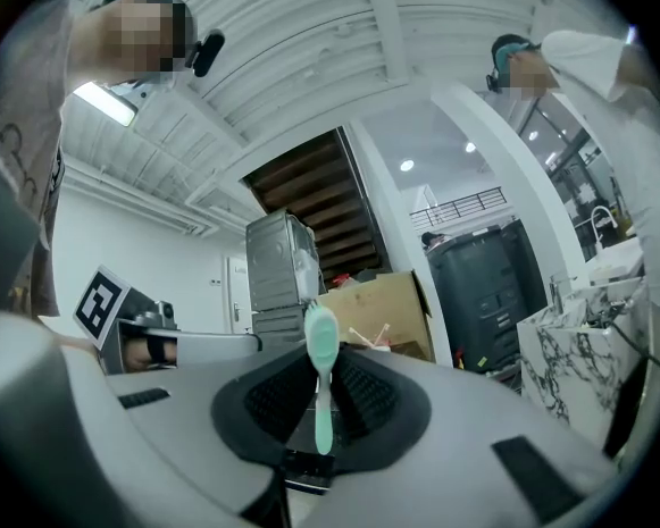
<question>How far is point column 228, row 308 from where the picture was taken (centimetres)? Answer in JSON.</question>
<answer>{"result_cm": 259.7}</answer>
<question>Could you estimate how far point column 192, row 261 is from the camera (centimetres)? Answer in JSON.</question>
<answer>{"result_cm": 220.9}</answer>
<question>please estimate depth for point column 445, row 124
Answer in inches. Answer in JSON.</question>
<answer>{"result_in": 138.4}</answer>
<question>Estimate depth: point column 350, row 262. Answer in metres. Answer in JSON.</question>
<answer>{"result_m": 2.800}</answer>
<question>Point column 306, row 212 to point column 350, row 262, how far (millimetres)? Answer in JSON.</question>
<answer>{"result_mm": 1101}</answer>
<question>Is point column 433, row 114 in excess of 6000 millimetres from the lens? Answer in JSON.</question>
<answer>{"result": false}</answer>
